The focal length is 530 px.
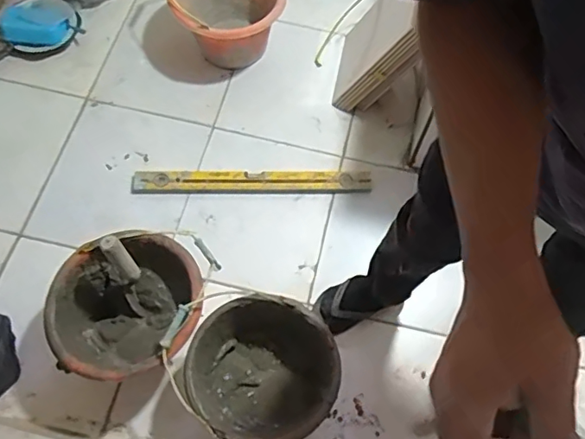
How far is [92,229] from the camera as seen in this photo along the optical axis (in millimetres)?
1310

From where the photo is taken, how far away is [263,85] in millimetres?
1495

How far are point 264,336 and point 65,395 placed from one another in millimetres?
442

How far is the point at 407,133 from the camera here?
1382mm

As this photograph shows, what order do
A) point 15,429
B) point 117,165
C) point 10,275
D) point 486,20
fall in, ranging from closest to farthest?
point 486,20 → point 15,429 → point 10,275 → point 117,165

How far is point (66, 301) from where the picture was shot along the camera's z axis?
42.58 inches

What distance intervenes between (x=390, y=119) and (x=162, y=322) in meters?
0.772

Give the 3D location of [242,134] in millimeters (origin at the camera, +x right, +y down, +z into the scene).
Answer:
(-134, -229, 1426)

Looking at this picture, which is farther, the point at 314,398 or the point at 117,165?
the point at 117,165

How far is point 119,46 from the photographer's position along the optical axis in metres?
1.530

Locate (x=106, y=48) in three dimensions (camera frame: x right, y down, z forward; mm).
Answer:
(-528, -486, 1523)

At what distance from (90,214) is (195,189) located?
26.1 cm

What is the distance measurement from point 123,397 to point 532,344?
1.056m

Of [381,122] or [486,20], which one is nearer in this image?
[486,20]

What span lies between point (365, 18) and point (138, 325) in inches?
41.44

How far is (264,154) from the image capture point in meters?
1.389

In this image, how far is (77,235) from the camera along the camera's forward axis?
1.298m

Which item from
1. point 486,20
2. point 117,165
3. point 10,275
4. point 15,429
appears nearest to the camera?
point 486,20

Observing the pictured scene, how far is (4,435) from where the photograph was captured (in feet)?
3.578

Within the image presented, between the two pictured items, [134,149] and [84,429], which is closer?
[84,429]

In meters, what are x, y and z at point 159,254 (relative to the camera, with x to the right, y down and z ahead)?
(-0.298, 0.078, 1.196)

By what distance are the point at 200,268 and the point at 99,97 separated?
67.0 cm

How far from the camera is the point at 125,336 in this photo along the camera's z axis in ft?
3.539
